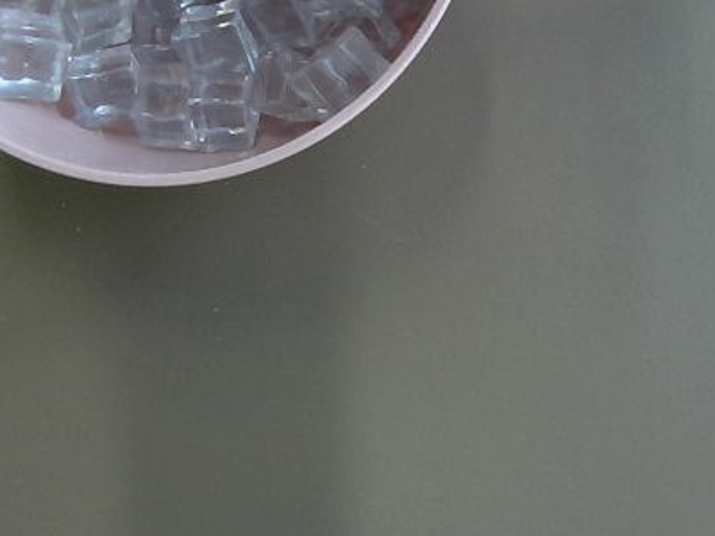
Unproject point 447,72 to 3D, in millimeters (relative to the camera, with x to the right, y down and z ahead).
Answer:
(37, -81, 336)

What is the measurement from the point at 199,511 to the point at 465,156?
184mm

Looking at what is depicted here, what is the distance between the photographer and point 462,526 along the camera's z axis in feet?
1.119

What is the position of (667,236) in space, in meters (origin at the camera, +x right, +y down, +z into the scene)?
(0.126, -0.013, 0.328)

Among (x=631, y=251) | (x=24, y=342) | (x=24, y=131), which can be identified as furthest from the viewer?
(x=24, y=342)

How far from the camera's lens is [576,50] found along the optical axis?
32.9cm

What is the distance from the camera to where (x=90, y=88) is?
0.971ft

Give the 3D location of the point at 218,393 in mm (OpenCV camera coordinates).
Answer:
(-57, 52, 351)

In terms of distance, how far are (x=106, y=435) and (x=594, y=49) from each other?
25.8 cm

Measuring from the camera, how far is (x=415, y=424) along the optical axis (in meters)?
0.342

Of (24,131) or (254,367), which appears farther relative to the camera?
(254,367)

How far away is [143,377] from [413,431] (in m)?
0.115

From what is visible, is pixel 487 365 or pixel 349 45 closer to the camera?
pixel 349 45

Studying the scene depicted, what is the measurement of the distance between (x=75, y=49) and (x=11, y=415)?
0.161 m

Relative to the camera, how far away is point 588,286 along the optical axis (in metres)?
0.332

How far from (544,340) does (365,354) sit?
7.4 cm

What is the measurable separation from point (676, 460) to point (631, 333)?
0.054m

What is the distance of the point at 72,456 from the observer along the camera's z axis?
35.8 cm

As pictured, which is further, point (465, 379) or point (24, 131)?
point (465, 379)

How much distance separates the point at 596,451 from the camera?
0.334 metres

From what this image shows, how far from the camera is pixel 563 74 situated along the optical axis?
33.0cm

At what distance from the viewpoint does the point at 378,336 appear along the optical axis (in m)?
0.342

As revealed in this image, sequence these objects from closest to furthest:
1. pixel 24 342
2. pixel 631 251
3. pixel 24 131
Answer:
pixel 24 131
pixel 631 251
pixel 24 342
